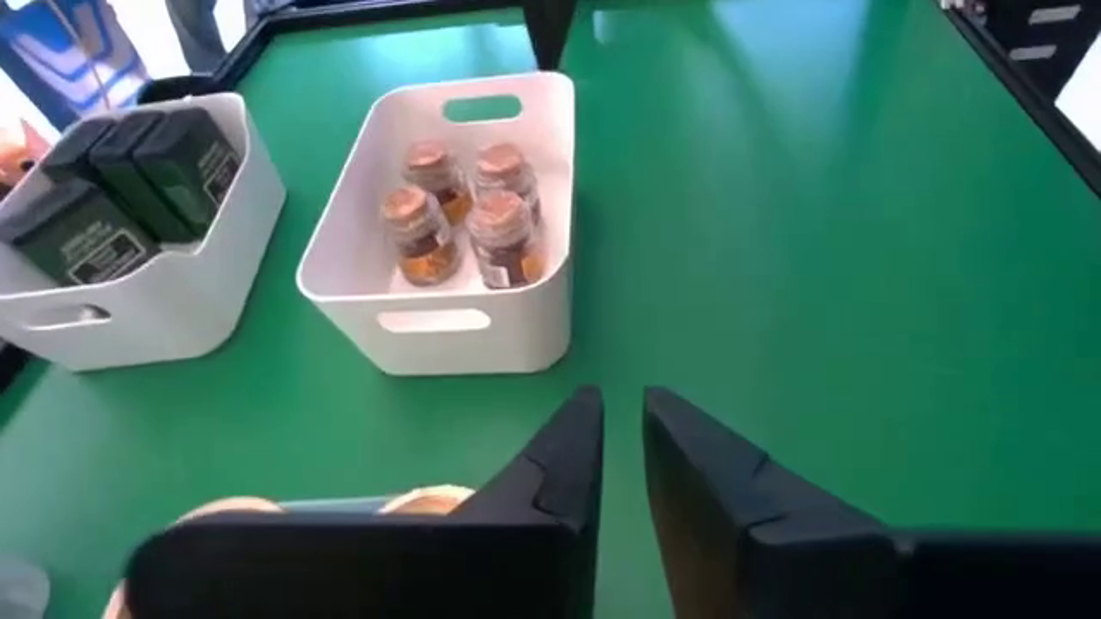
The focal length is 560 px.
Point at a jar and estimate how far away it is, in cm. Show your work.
Pixel: (418, 226)
Opposite edges: (395, 244), (448, 225)
Size in the image = √((448 − 395)² + (244 − 225)²) = 56 px
Physical size ≈ 3.5 cm
Distance from the camera = focal length × physical size ÷ size in the image = 560 × 3.5 ÷ 56 = 35.0 cm
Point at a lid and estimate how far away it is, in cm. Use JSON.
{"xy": [135, 126], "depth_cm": 39.9}
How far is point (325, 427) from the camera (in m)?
0.323
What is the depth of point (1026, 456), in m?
0.260
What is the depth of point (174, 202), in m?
0.400
